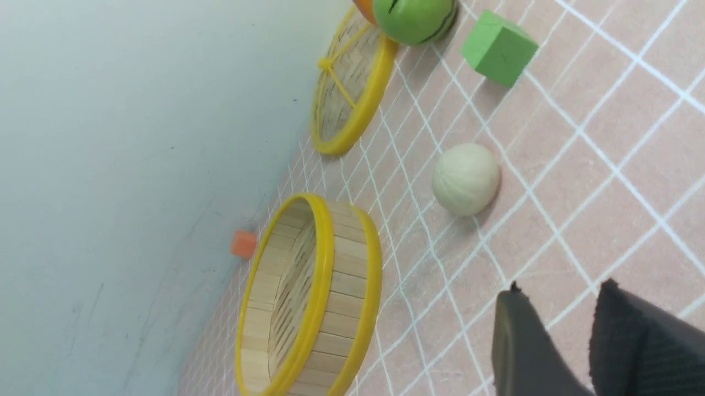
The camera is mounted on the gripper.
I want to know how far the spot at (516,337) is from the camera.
9.2 centimetres

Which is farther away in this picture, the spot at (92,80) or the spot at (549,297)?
the spot at (92,80)

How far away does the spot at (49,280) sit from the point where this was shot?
95.0 centimetres

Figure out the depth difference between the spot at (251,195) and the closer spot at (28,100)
17.7 centimetres

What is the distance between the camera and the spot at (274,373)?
52.9 centimetres

